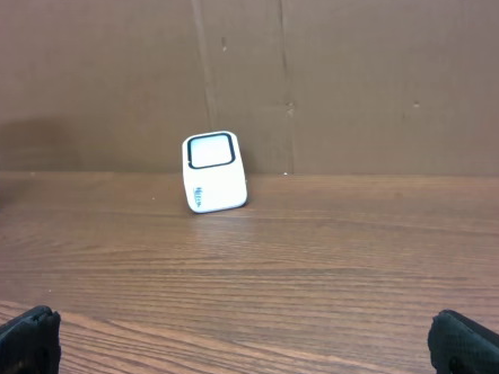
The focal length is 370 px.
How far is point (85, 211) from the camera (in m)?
0.61
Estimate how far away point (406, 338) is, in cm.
30.5
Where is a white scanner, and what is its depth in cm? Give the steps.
Location: (215, 174)
Edge pixels: (183, 176), (243, 166)
Size in pixels = √((243 − 183)² + (176 − 166)²) = 61 px
True size ≈ 9.0 cm
Distance from the camera = focal length × true size / size in pixels = 370 × 9.0 / 61 = 54.6 cm
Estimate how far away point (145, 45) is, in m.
0.64
